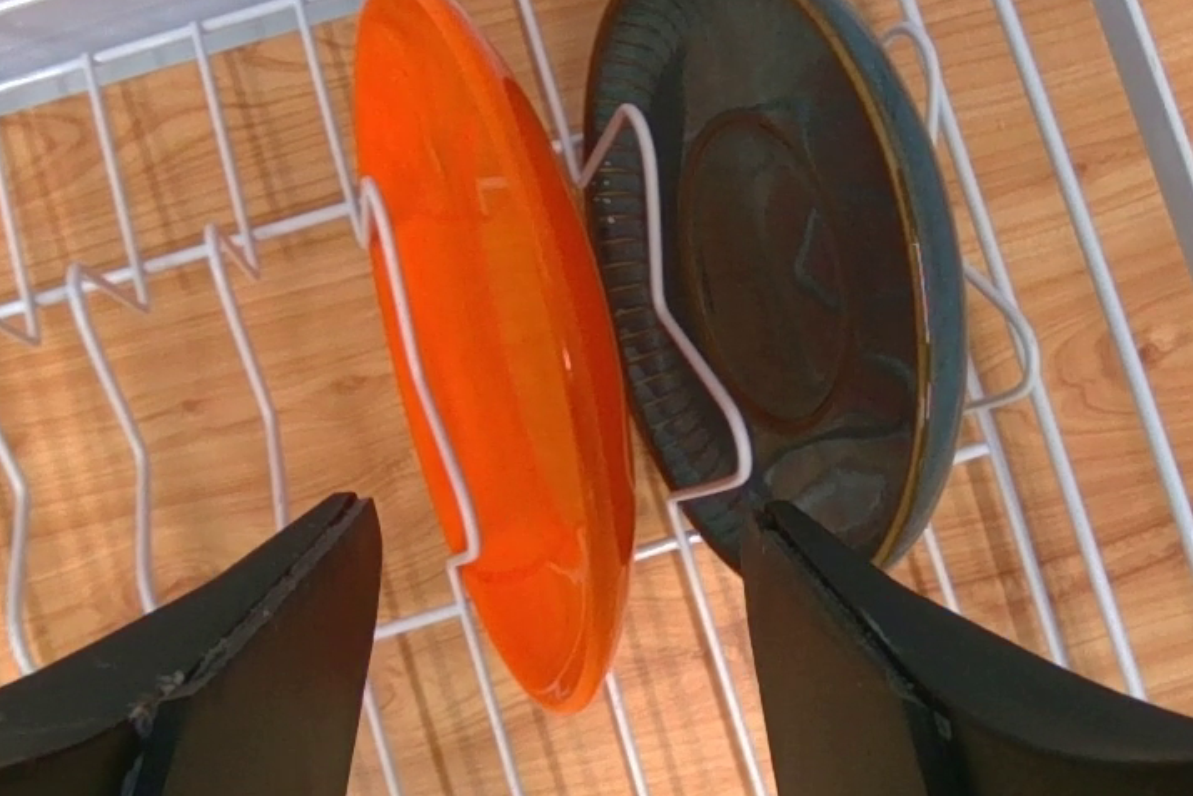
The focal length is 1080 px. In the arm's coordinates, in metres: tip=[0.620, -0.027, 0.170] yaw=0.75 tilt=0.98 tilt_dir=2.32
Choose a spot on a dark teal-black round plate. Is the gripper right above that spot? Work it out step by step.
Dark teal-black round plate: at (803, 197)
Spot straight below the gripper: (553, 512)
Error right in the image ≈ 0.046 m
Error up in the image ≈ 0.058 m
Image right, in the arm's axes = (cos(yaw), sin(yaw)) = (cos(0.75), sin(0.75)) = (0.732, 0.682)
Image up, in the arm's axes = (-sin(yaw), cos(yaw)) = (-0.682, 0.732)
Move = error right × image right + error up × image up = 0.046 × (0.732, 0.682) + 0.058 × (-0.682, 0.732) = (-0.006, 0.074) m
New position = tip + move = (0.620, -0.027) + (-0.006, 0.074) = (0.614, 0.047) m
Distance to move = √((-0.006)² + 0.074²) = 0.074 m
Lined up (within 0.02 m)? 0.074 ≥ 0.02, so no
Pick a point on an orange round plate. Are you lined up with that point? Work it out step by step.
Orange round plate: at (491, 231)
Spot straight below the gripper: (553, 512)
Error right in the image ≈ -0.011 m
Error up in the image ≈ 0.048 m
Image right, in the arm's axes = (cos(yaw), sin(yaw)) = (cos(0.75), sin(0.75)) = (0.732, 0.682)
Image up, in the arm's axes = (-sin(yaw), cos(yaw)) = (-0.682, 0.732)
Move = error right × image right + error up × image up = -0.011 × (0.732, 0.682) + 0.048 × (-0.682, 0.732) = (-0.041, 0.028) m
New position = tip + move = (0.620, -0.027) + (-0.041, 0.028) = (0.579, 0.001) m
Distance to move = √((-0.041)² + 0.028²) = 0.050 m
Lined up (within 0.02 m)? 0.050 ≥ 0.02, so no
